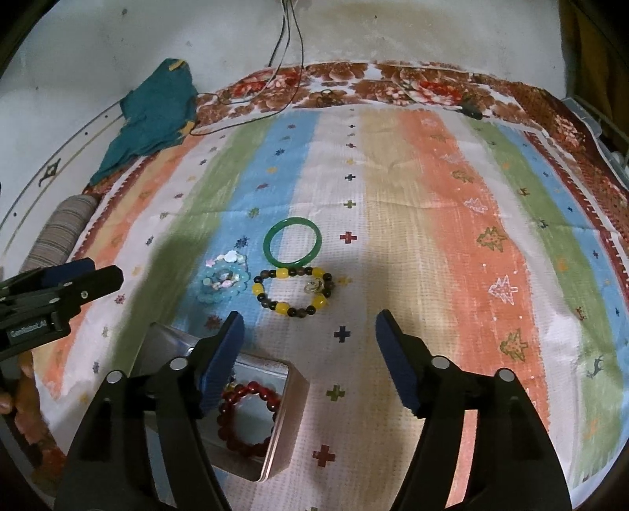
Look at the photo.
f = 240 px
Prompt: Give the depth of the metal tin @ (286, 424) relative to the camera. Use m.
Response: 0.133 m

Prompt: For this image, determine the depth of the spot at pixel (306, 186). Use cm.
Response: 35.7 cm

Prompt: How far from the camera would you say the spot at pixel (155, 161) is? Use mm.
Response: 577 mm

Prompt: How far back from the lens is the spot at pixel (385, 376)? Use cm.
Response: 18.6 cm

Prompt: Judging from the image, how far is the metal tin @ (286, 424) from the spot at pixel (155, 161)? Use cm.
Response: 75.8 cm

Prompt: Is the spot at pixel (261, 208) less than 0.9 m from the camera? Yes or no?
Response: yes

